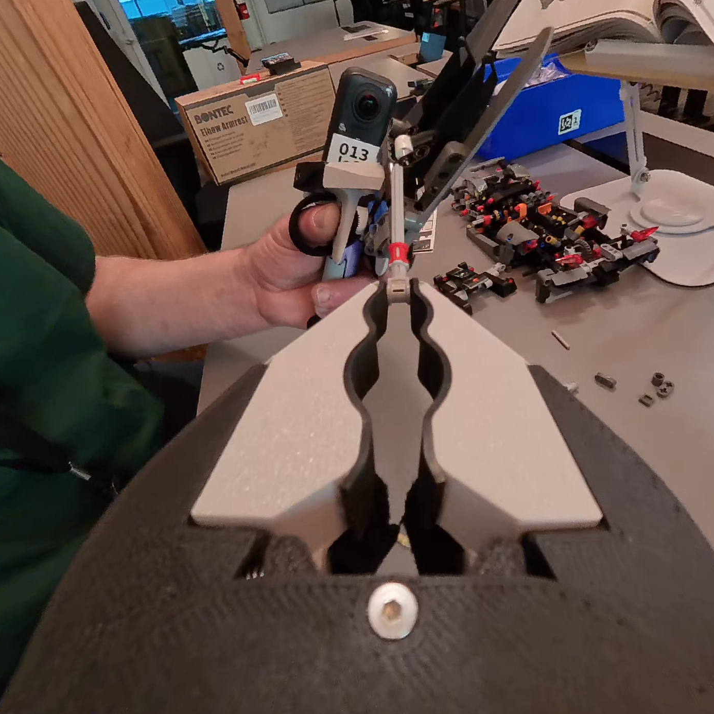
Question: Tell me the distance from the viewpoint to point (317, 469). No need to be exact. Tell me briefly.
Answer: About 7 cm from the camera.

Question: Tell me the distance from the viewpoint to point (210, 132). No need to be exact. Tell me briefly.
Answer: About 76 cm from the camera.

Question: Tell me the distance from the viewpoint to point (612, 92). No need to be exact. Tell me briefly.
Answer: About 60 cm from the camera.

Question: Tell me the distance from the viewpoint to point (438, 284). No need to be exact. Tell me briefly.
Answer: About 43 cm from the camera.

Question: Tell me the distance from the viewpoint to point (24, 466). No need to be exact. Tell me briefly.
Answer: About 30 cm from the camera.

